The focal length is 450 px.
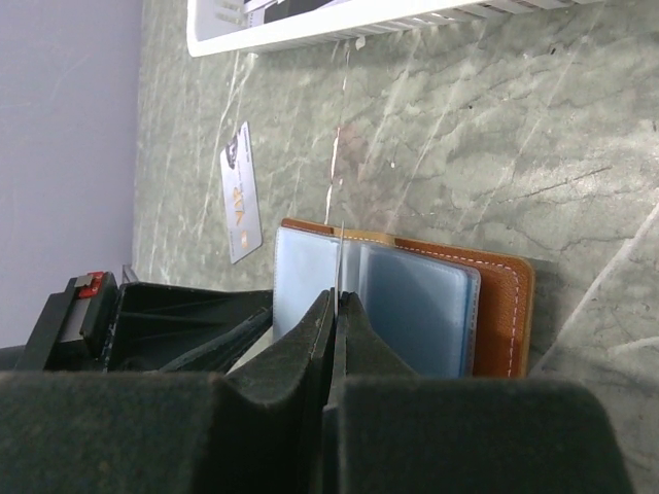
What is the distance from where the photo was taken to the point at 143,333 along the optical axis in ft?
0.74

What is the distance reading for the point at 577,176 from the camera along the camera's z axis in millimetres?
114

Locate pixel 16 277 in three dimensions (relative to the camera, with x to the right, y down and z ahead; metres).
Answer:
(-0.426, 0.041, 0.633)

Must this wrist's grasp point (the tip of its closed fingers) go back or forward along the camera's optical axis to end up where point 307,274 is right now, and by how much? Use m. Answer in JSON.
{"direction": "forward", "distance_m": 0.053}

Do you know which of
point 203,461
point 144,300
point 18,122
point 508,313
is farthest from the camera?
point 18,122

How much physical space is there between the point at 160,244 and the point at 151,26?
0.27m

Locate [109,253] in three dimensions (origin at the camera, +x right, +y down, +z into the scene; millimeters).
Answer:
(-327, 10, 685)

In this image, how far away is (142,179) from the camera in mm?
595

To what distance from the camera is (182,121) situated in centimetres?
43.4

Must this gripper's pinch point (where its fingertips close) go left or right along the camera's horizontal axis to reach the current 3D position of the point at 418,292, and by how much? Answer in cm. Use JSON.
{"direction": "right", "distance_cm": 2.5}

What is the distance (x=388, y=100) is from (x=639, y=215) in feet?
0.35

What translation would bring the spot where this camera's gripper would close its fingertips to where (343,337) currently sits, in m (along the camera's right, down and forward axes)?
(0.000, 0.002, -0.049)

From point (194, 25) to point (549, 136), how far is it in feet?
0.74

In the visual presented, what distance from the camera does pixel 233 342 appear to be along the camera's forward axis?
22.3 centimetres

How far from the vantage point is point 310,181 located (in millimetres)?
232

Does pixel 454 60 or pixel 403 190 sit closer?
pixel 454 60

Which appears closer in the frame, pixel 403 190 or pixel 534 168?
pixel 534 168

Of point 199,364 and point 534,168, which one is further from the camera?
point 199,364

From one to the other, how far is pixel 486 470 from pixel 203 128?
0.39 meters

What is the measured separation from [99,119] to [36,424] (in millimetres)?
691

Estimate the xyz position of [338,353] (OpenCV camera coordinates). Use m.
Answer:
(0.002, 0.022, 0.091)

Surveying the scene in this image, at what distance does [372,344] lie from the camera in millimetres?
96

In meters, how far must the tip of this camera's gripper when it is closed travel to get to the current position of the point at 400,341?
0.03

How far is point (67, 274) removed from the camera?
66.3 centimetres

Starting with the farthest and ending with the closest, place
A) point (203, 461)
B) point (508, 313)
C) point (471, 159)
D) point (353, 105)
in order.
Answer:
point (353, 105), point (471, 159), point (508, 313), point (203, 461)

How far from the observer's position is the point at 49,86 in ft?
1.94

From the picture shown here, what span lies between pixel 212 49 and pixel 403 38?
10.6cm
